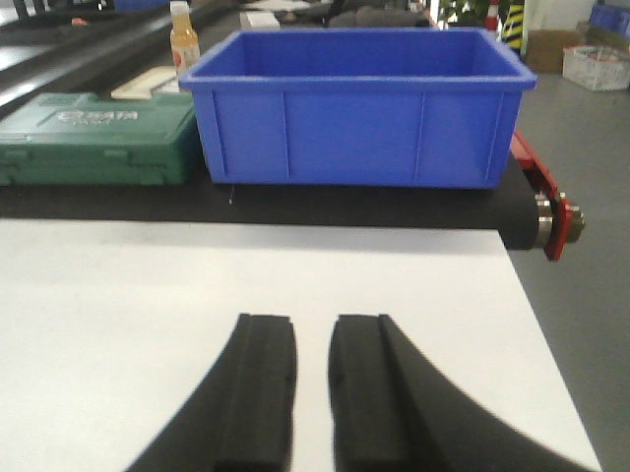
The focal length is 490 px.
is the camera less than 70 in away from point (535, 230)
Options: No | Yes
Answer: Yes
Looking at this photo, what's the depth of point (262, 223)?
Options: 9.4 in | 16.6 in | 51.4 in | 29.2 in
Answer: 29.2 in
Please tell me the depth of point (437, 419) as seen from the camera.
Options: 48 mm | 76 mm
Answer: 76 mm
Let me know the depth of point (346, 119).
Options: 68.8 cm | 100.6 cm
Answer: 68.8 cm
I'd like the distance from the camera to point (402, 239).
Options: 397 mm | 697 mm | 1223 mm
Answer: 697 mm
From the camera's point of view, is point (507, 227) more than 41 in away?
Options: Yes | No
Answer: No
